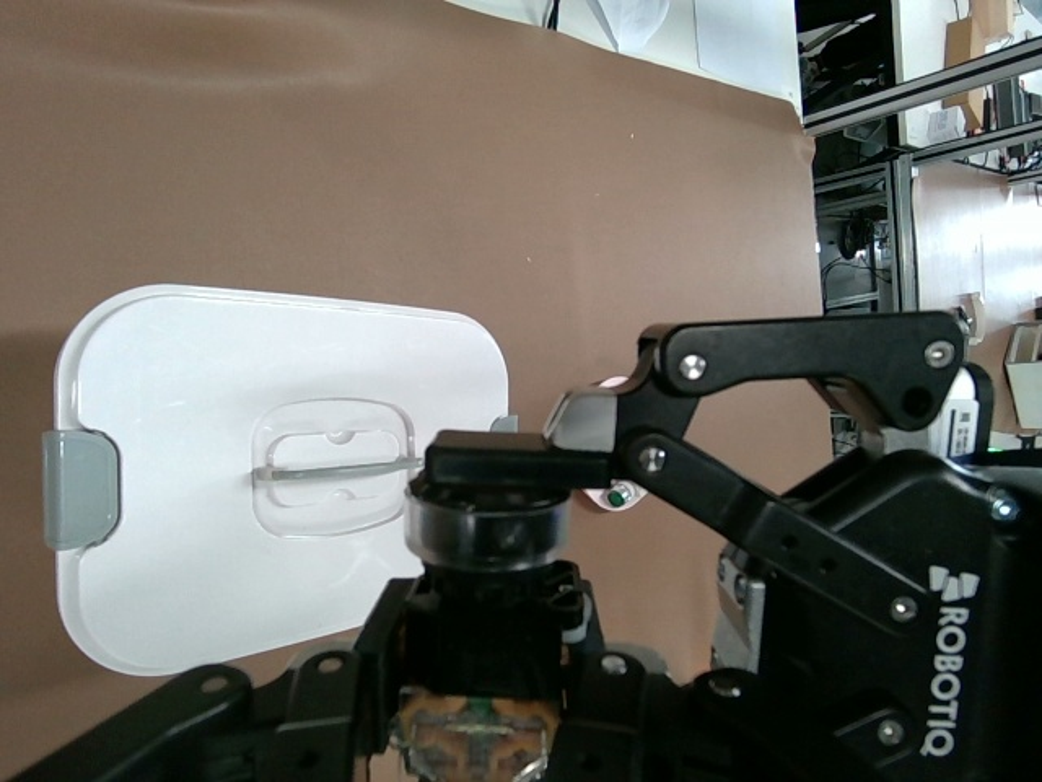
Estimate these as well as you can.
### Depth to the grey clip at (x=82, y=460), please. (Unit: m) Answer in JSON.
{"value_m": 0.346}

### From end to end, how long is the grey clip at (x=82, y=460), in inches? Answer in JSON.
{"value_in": 2.5}

